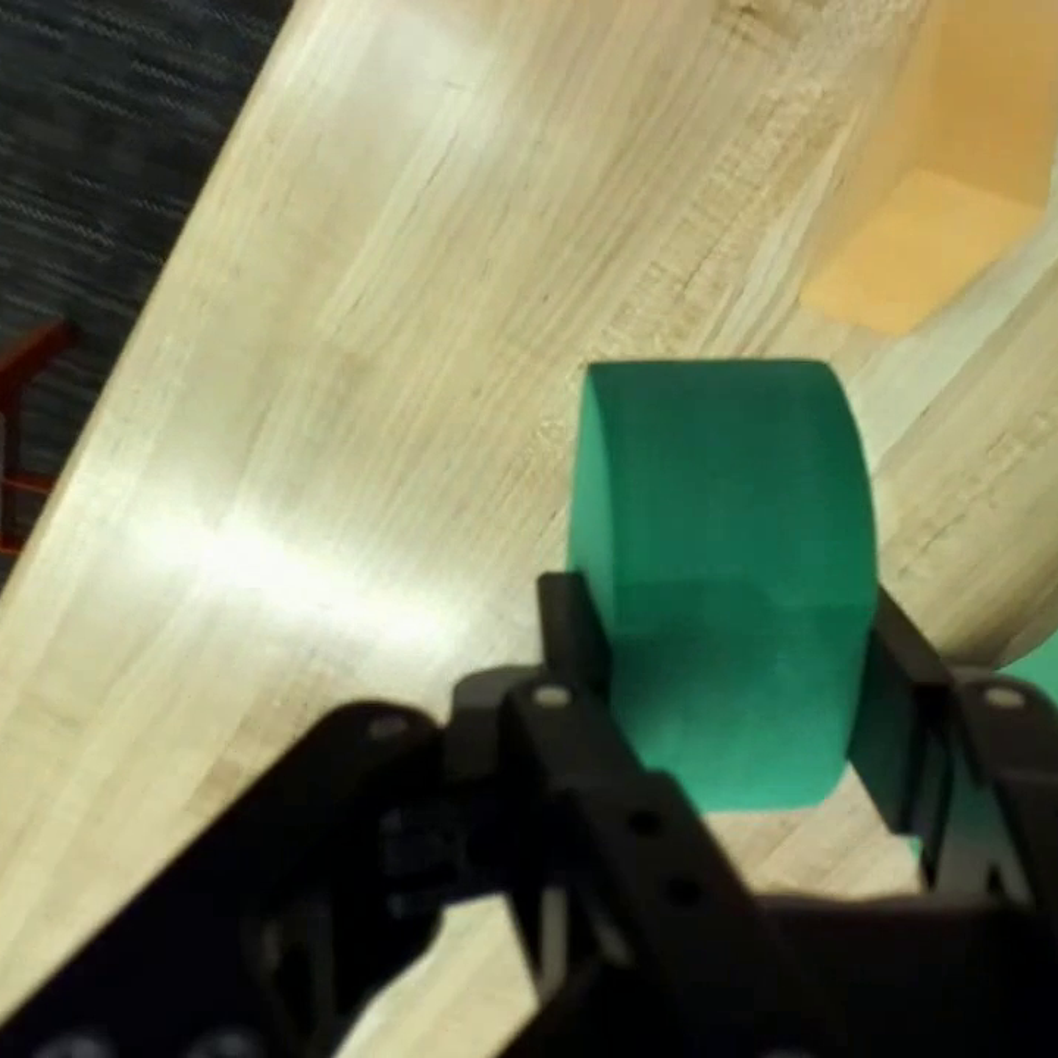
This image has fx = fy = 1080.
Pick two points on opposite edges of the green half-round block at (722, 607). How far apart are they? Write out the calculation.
Real span ≈ 6.6 cm
Edge pixels: (722, 360), (722, 811)
Span in pixels = 811 - 360 = 451 px
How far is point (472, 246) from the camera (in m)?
0.350
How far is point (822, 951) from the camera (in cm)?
8.9
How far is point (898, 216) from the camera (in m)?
0.296
